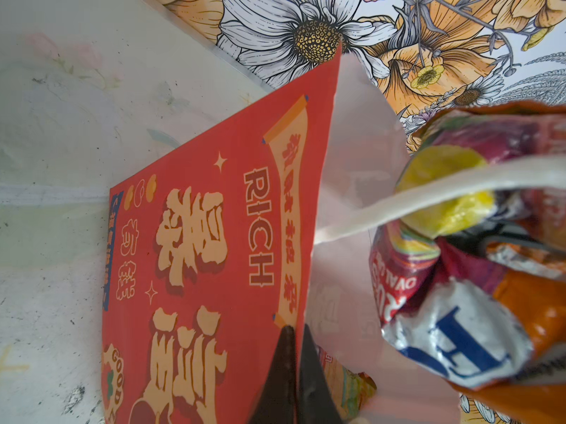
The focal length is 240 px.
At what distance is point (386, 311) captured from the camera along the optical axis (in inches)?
4.04

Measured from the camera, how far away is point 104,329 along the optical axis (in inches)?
9.24

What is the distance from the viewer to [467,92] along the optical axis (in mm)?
534

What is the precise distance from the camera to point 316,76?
0.096 metres

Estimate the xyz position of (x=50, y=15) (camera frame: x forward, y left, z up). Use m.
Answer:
(0.272, 0.257, 0.204)

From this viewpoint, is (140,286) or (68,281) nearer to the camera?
(140,286)

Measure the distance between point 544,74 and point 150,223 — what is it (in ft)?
2.617

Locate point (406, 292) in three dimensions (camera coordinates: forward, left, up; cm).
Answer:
(9.7, -5.1, -3.1)

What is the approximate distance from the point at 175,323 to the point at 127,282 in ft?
0.284

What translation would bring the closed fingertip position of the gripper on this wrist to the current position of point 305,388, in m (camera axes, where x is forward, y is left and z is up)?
(-0.030, -0.002, 0.004)

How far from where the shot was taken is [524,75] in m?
0.489

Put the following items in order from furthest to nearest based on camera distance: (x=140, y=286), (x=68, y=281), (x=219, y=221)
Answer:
1. (x=68, y=281)
2. (x=140, y=286)
3. (x=219, y=221)

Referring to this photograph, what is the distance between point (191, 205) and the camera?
0.494 ft

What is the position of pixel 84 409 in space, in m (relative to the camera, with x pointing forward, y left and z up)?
(0.230, 0.177, -0.166)

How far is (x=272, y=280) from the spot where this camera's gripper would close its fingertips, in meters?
0.024

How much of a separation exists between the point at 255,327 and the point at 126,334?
0.156 m

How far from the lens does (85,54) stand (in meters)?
0.288

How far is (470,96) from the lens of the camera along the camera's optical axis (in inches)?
21.47

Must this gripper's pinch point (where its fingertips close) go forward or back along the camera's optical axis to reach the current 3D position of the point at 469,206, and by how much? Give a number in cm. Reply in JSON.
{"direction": "back", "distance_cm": 2.0}

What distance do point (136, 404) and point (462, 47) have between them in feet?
2.210

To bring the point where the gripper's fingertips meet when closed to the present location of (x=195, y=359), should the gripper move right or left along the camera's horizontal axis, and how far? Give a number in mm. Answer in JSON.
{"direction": "left", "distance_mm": 50}

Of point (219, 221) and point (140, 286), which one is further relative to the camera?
point (140, 286)

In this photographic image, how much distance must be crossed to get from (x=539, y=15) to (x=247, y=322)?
65.0cm

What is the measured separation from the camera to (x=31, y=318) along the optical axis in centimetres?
21.9

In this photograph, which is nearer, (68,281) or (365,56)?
(68,281)

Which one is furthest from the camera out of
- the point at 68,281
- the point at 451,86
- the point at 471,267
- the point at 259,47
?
the point at 451,86

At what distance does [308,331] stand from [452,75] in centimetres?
63.3
